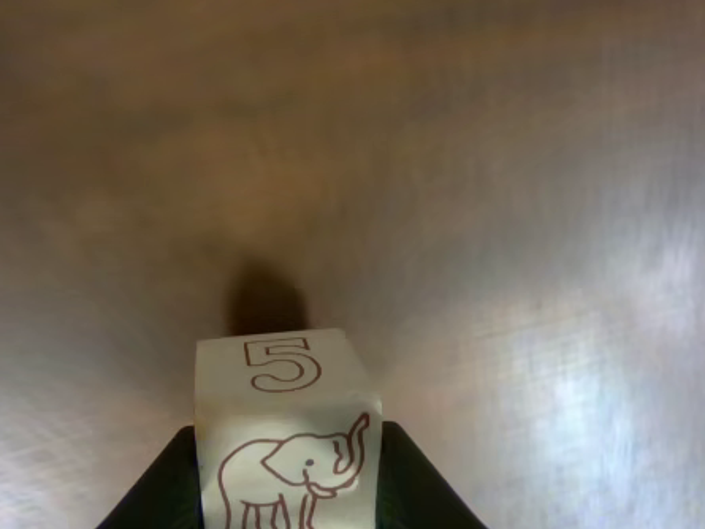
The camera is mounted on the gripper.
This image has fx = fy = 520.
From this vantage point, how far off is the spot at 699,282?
14 centimeters
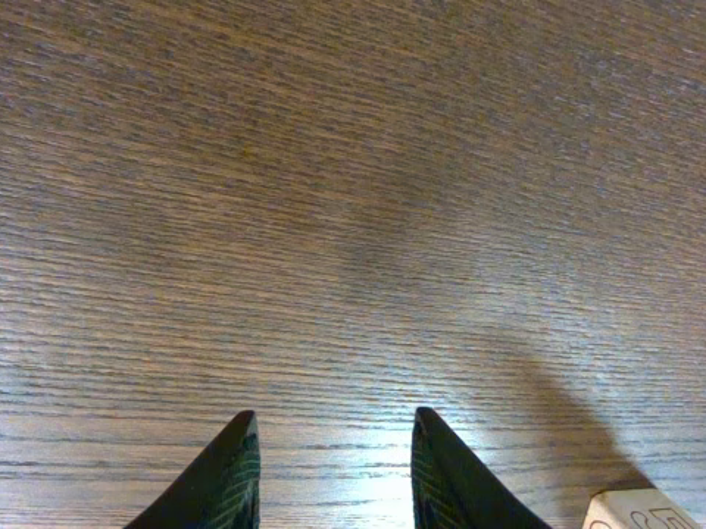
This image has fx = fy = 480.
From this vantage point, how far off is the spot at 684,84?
13 centimeters
